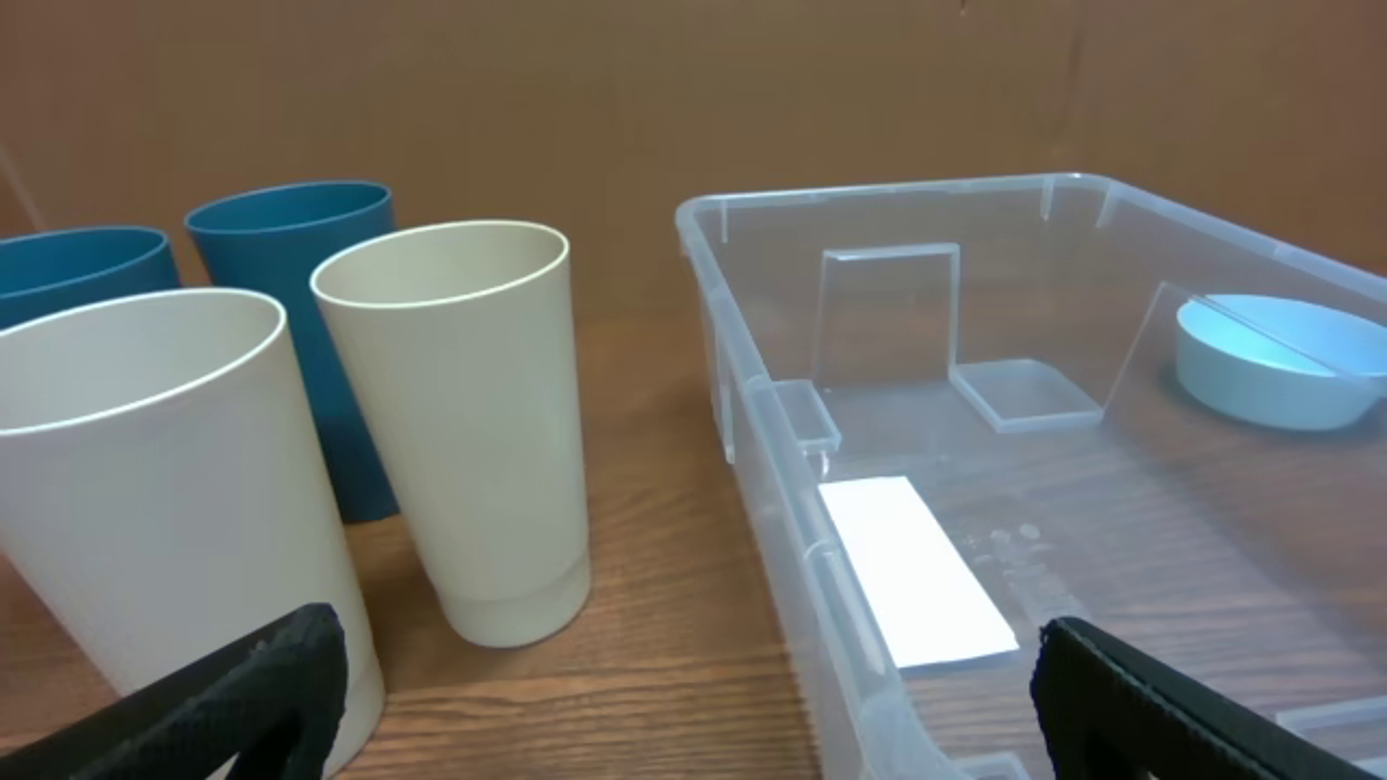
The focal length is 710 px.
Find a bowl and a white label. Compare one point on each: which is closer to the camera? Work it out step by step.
Bowl: at (1268, 382), depth ≈ 35.0 cm
White label: at (941, 620), depth ≈ 30.3 cm
Compare the depths: 30.3 < 35.0
Closer to the camera: white label
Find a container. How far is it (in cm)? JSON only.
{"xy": [941, 323], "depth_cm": 46.7}
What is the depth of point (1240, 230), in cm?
36.9
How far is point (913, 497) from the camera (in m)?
0.385
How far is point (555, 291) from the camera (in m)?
0.243
